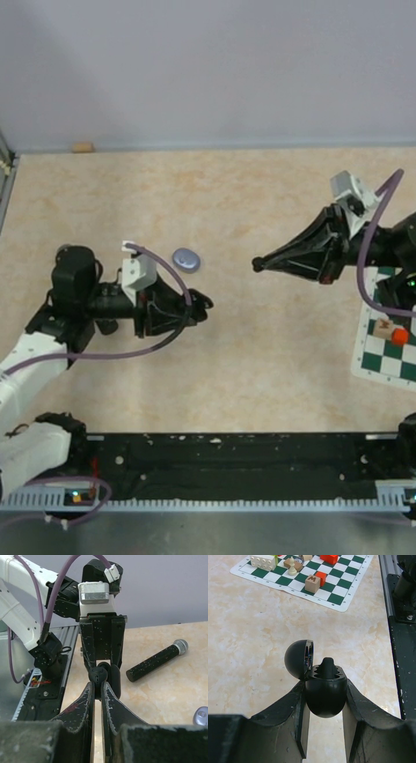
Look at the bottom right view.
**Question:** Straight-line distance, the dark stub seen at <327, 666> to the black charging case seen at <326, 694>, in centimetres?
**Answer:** About 1.7 centimetres apart.

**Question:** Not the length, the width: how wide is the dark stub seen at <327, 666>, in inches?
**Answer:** Somewhere near 0.5 inches.

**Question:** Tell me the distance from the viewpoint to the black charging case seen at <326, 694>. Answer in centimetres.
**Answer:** Its depth is about 9.9 centimetres.

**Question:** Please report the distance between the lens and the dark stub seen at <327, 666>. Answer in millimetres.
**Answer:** Roughly 109 millimetres.

